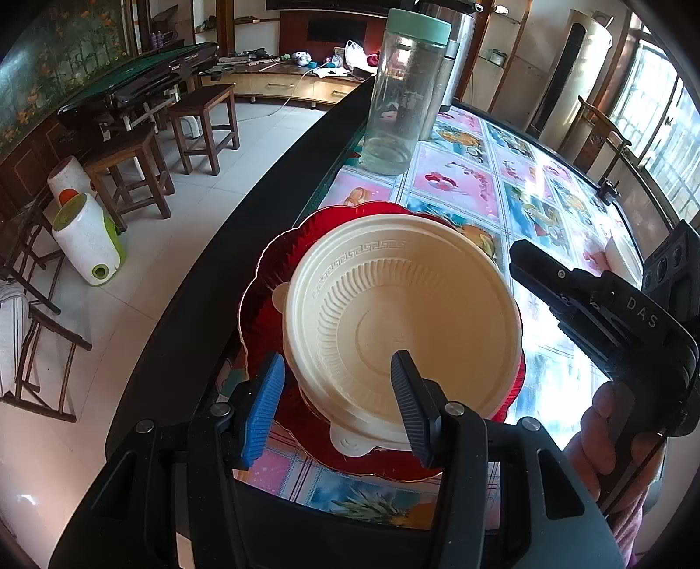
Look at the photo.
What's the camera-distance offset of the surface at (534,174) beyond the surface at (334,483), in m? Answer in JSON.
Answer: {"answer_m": 0.249}
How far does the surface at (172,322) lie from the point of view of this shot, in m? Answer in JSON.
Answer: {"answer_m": 0.192}
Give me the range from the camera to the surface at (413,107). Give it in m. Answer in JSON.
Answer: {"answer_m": 0.235}
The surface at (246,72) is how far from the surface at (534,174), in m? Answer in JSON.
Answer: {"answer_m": 2.363}
